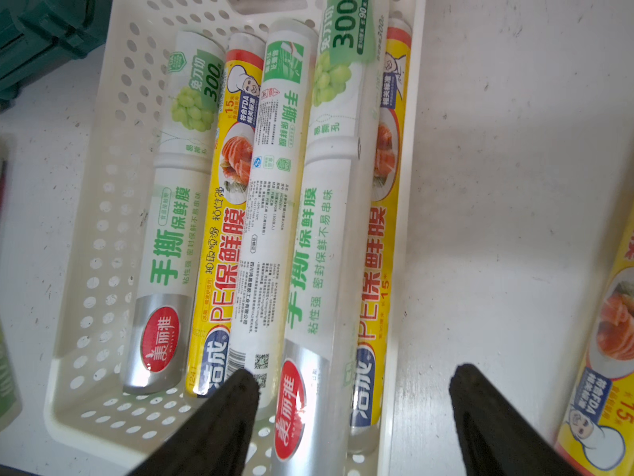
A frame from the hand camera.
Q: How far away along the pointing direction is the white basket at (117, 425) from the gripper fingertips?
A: 57 millimetres
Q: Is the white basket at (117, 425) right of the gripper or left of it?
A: Left
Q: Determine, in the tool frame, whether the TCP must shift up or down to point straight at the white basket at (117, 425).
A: Down
